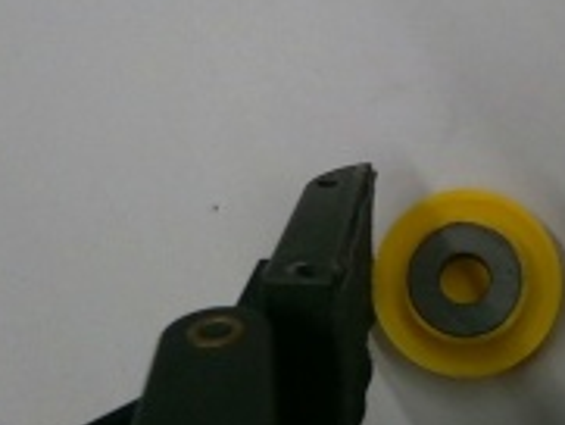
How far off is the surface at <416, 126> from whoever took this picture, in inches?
About 4.7 in.
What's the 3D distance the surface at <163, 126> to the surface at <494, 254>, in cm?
Approximately 6.7 cm.
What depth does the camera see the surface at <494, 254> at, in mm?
I'd estimate 104 mm.
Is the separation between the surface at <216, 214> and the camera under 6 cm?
No.
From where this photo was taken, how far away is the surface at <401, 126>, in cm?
The surface at <401, 126> sits about 12.1 cm away.
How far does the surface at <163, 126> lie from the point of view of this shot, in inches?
5.3 in from the camera.
